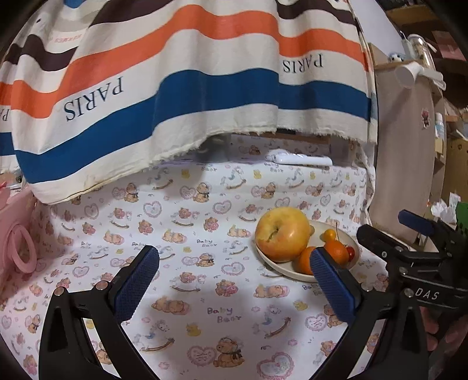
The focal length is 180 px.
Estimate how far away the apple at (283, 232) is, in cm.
26.5
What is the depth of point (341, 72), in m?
0.26
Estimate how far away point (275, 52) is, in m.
0.24
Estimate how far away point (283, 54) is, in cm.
31.5
